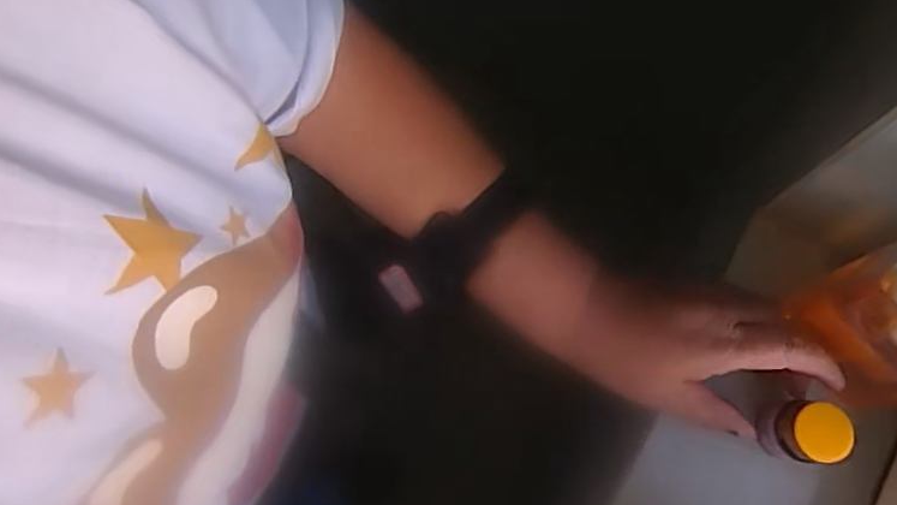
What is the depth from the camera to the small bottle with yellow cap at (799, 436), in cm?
36.4
